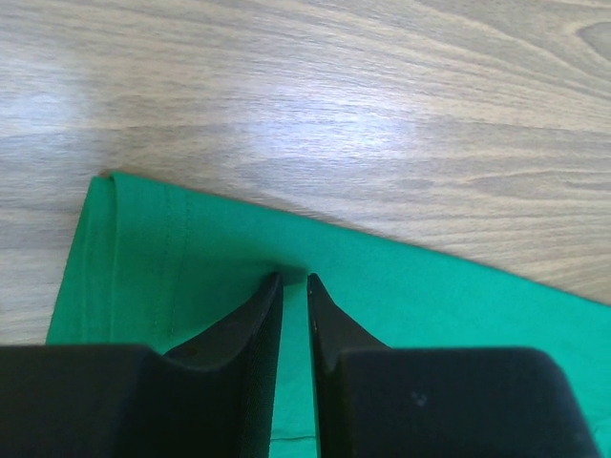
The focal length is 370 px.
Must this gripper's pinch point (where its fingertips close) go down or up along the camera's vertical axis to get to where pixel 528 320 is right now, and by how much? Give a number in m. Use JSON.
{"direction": "down", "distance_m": 0.038}

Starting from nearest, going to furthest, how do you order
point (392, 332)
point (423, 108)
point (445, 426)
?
1. point (445, 426)
2. point (423, 108)
3. point (392, 332)

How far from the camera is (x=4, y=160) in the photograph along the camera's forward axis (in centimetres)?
10.5

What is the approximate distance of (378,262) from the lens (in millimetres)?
170

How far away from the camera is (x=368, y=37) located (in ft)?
0.450

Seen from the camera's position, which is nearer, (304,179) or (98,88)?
(98,88)

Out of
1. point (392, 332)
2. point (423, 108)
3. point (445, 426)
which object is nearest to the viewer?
point (445, 426)

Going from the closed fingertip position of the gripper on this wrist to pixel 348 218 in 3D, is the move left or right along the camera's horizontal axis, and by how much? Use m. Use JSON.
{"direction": "right", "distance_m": 0.023}

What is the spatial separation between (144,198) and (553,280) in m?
0.247

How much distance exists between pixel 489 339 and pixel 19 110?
246mm

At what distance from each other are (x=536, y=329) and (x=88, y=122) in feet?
0.880

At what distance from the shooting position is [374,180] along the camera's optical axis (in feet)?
0.521

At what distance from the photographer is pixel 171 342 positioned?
0.143m

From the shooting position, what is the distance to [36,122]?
10.6cm

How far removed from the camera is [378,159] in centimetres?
15.6

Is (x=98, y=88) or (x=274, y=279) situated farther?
(x=274, y=279)

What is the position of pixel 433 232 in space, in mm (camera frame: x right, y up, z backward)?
(61, 1, -183)

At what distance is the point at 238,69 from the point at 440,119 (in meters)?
0.090

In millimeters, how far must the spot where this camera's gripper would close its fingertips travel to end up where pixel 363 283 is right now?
38

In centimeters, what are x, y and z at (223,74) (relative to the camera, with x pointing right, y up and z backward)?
(-2.8, 5.2, -12.1)

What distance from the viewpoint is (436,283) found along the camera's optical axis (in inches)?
7.46

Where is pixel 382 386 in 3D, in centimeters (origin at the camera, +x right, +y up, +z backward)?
(0.6, -1.3, -3.2)

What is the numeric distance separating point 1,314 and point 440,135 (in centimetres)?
17.8

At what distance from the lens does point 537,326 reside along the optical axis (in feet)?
0.790

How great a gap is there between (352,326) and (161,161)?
81 millimetres

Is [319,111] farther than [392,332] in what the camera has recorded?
No

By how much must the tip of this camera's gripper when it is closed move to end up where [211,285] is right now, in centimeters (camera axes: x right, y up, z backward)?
(-3.1, -0.3, 0.8)
